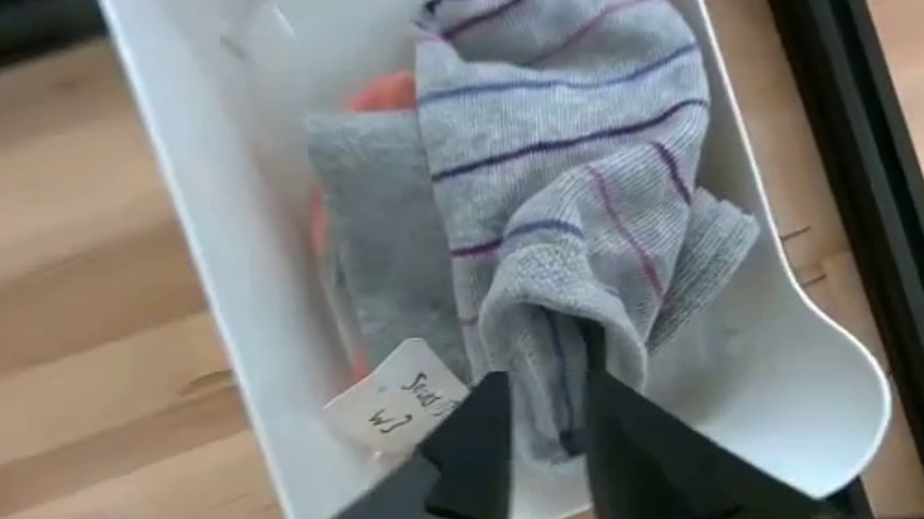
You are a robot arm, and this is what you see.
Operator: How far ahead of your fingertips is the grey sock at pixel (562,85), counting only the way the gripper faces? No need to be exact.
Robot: ~8 centimeters
